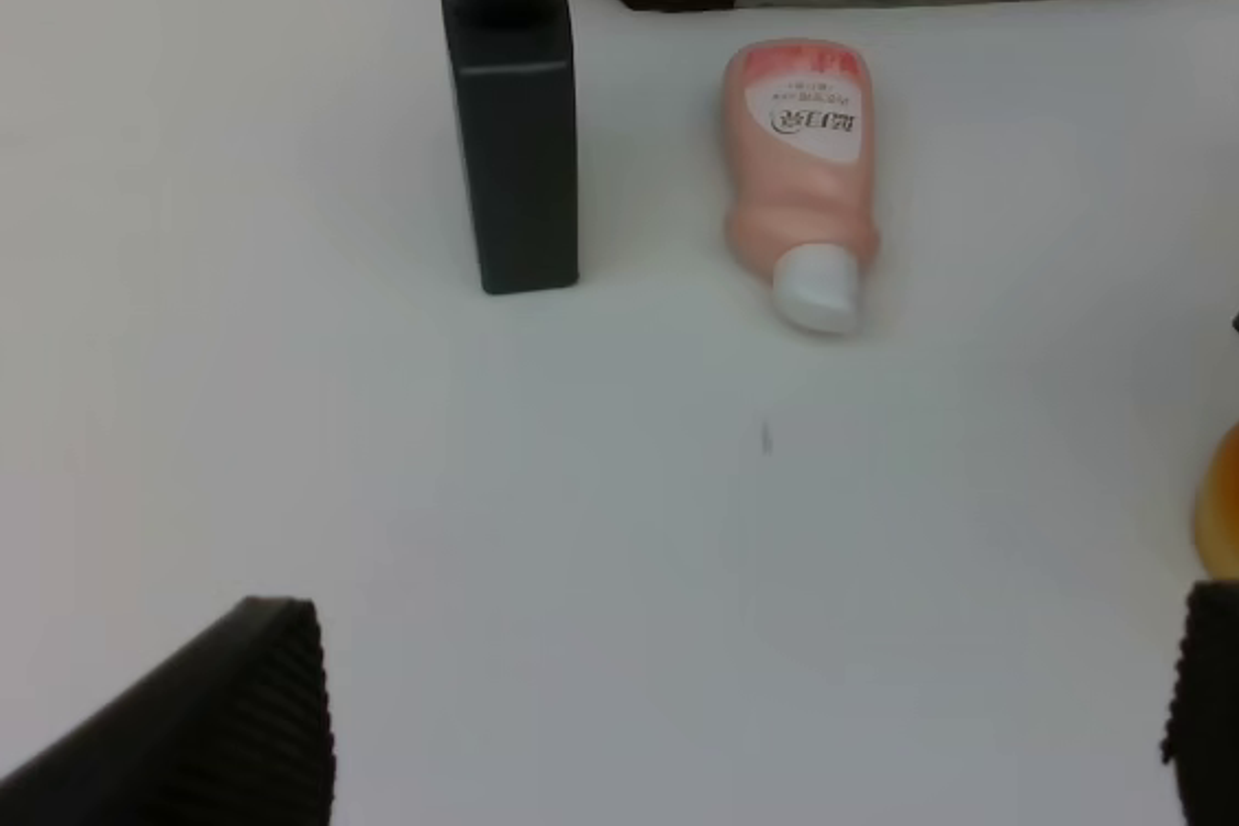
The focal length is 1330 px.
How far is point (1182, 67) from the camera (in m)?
0.534
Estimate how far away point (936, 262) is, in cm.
46.8
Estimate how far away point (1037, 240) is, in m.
0.477
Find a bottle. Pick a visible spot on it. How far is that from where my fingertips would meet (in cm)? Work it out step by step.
Where the fingertips would meet: at (751, 633), depth ≈ 12.4 cm
Bottle: at (798, 95), depth ≈ 46.7 cm
Forward = object depth - fingertip depth = 46.7 - 12.4 = 34.3 cm
Right of the fingertips ≈ 2.6 cm
Down from the fingertips ≈ -10.5 cm
Distance = √(forward² + right² + down²) = √(34.3² + 2.6² + (-10.5)²) = 36.0 cm
